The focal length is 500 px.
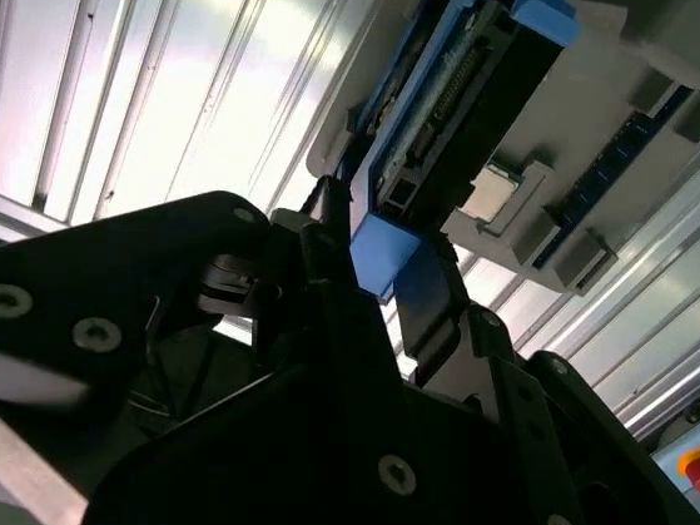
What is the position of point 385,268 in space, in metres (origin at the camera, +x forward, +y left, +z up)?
(0.163, -0.011, -0.002)

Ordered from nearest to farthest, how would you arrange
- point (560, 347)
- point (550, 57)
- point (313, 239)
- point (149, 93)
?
point (313, 239) < point (550, 57) < point (149, 93) < point (560, 347)

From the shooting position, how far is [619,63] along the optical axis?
0.272m

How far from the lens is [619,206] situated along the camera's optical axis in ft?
1.039

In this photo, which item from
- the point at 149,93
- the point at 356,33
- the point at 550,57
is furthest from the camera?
the point at 149,93

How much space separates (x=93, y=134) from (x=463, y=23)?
0.253m

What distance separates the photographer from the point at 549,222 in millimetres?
307

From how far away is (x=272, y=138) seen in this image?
308mm

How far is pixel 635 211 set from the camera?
0.318m

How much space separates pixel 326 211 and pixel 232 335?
27.8 centimetres

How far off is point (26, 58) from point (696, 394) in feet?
1.794

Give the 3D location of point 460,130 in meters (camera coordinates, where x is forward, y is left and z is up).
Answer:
(0.146, -0.032, 0.039)

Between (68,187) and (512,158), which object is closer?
(512,158)

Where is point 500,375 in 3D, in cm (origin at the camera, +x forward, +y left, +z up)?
(9.5, -2.9, -2.2)

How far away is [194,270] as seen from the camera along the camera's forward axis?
98mm

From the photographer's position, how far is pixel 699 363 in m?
0.396

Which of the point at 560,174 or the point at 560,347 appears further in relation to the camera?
the point at 560,347

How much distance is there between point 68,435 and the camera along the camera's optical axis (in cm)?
6.3

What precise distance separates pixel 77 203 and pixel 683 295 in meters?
0.436

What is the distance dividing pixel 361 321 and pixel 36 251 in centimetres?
5.3

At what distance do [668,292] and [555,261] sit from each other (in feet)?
0.322

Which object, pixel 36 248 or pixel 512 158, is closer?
pixel 36 248

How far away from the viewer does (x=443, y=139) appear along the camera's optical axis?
14.7 cm
